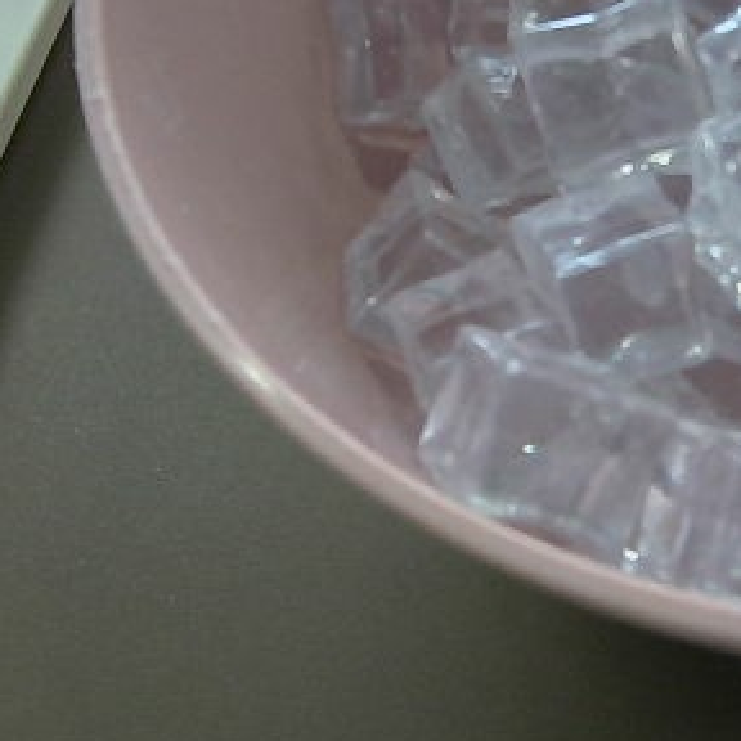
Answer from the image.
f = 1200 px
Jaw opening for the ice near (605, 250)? ~21 mm
